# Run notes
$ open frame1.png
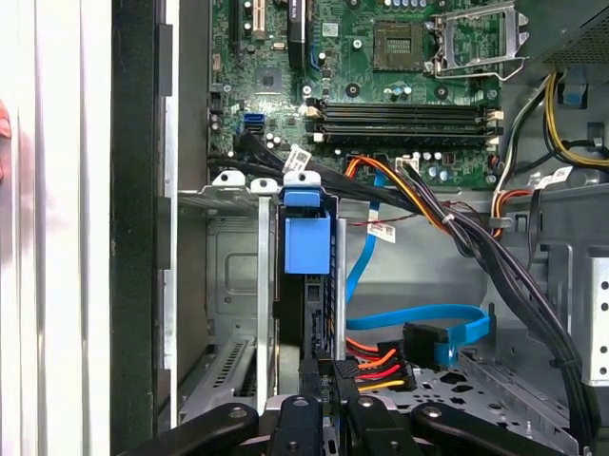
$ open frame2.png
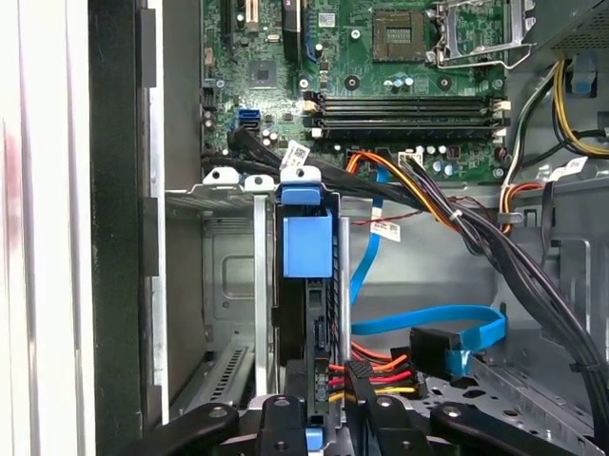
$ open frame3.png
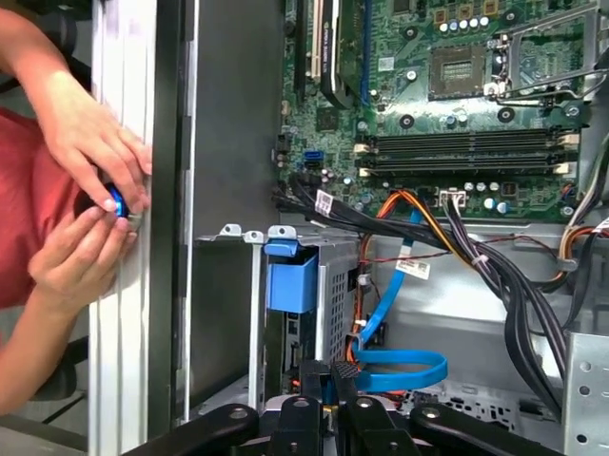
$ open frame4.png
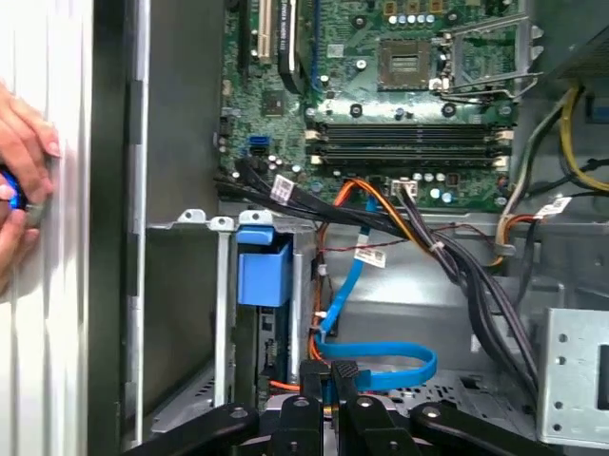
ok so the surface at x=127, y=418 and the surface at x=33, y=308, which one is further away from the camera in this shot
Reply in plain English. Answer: The surface at x=33, y=308 is the more distant one.
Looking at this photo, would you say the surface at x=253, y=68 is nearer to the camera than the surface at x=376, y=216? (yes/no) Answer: no
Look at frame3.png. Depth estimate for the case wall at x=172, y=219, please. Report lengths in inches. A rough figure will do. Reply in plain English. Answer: That's 9 in.
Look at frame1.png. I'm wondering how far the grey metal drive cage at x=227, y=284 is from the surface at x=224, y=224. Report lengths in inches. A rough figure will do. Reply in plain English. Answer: I get 2 in.
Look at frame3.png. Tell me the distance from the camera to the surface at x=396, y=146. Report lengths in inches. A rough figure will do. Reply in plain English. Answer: 12 in.
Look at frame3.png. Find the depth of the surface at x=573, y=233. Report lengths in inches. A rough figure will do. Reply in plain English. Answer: That's 10 in.
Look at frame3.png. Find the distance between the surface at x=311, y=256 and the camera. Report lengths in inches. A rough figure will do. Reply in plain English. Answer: The surface at x=311, y=256 sits about 9 in away.
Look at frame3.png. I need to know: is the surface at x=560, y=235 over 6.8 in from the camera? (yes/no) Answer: yes
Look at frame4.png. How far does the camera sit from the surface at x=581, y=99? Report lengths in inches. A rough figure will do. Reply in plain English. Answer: Somewhere near 12 in.
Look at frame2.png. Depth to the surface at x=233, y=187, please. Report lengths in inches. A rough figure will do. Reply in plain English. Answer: 7 in.
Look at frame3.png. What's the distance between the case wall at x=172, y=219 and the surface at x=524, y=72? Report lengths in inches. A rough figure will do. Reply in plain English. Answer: My estimate is 11 in.
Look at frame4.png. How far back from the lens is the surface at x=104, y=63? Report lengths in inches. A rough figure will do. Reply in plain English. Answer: The depth is 7 in.
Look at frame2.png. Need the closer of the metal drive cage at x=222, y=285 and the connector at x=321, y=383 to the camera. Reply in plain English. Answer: It looks like the connector is nearer.
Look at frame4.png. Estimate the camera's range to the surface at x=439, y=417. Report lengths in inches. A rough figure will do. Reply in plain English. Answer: The camera is 4 in from the surface at x=439, y=417.
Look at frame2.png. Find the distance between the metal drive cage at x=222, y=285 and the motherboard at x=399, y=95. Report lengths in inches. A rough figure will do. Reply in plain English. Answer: Roughly 8 in in a straight line.
